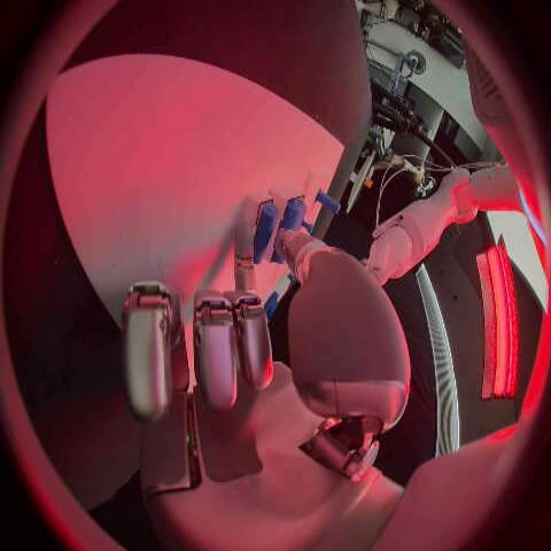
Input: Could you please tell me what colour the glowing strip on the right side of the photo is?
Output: Bright red
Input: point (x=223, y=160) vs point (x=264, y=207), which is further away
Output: Point (x=264, y=207).
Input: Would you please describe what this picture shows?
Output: A fisheye view, tinted by reddish light, shows a robotic hand with metallic fingers in front of a pale surface, with another pale robotic arm and hand with blue fingertips beyond it and cables and equipment in the background.
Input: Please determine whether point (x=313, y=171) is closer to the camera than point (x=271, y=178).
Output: No.
